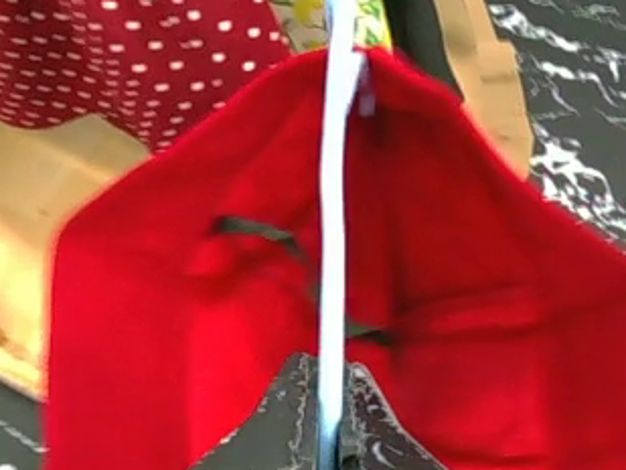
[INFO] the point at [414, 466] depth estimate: 9 centimeters
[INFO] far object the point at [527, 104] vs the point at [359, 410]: the point at [527, 104]
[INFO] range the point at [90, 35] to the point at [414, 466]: 33 centimeters
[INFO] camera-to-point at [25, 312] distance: 63 centimeters
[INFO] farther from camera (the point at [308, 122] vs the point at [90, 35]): the point at [90, 35]
